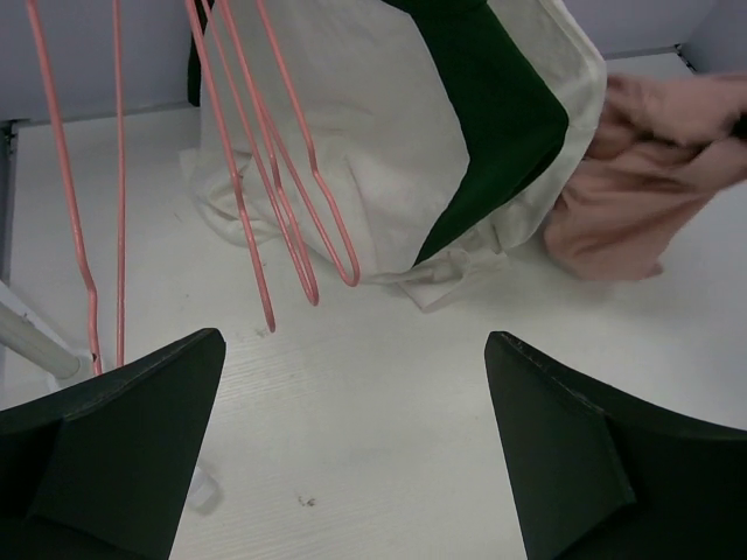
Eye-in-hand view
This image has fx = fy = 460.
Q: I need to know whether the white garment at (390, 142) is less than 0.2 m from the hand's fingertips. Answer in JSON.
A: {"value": false}
